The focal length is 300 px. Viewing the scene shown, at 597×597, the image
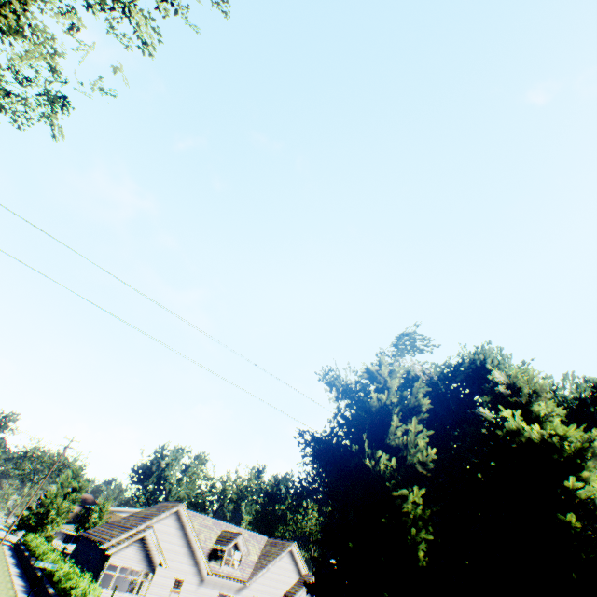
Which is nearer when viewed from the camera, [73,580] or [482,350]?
[482,350]

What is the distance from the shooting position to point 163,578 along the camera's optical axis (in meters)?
26.6

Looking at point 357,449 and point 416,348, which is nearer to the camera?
point 357,449

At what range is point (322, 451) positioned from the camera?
13273 millimetres

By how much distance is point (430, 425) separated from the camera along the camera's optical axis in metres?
11.6

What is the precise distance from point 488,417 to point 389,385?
4.07 meters

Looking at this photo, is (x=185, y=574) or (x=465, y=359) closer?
(x=465, y=359)

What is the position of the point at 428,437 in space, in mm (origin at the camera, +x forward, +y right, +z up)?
(11336, 4942, -5261)

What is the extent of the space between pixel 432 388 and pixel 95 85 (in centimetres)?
2231

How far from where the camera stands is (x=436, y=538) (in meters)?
6.89

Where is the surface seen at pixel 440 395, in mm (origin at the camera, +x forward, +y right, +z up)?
(11945, 5693, -3864)

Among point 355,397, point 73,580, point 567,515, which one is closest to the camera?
point 567,515

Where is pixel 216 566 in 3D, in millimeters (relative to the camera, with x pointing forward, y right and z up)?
(29828, -8156, -26799)

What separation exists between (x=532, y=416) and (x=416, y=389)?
3.13 meters

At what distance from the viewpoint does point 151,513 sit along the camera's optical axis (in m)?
29.5

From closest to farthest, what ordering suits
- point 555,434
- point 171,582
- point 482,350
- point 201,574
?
1. point 555,434
2. point 482,350
3. point 171,582
4. point 201,574

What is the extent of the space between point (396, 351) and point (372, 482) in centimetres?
673

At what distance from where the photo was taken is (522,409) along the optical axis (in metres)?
6.77

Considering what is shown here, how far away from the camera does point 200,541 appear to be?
2914 centimetres

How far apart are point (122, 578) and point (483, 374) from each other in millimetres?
42800

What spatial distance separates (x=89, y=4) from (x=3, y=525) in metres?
105

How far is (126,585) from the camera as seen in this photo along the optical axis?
3198cm

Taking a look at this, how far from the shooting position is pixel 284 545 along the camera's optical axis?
3528 centimetres
